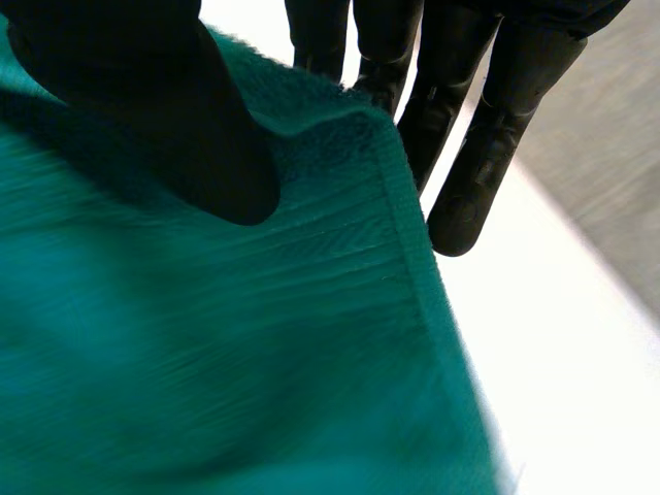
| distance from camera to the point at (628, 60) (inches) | 21.1 |
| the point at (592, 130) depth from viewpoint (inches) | 22.3 |
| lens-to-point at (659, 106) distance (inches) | 20.0 |
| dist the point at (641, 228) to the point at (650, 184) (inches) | 2.2 |
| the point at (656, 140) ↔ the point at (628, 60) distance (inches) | 4.7 |
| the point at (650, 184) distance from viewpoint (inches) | 20.1 |
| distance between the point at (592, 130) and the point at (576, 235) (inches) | 5.9 |
